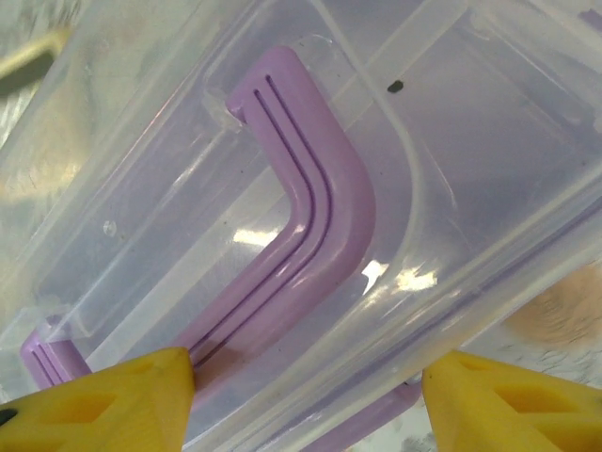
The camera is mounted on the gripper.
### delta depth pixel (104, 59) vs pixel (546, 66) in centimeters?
approx. 11.6 centimeters

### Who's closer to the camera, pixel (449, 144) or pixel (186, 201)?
pixel (449, 144)

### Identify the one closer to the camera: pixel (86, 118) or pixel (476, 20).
pixel (476, 20)

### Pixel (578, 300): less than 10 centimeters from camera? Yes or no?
no

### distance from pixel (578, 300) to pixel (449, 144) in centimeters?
approx. 9.4 centimeters

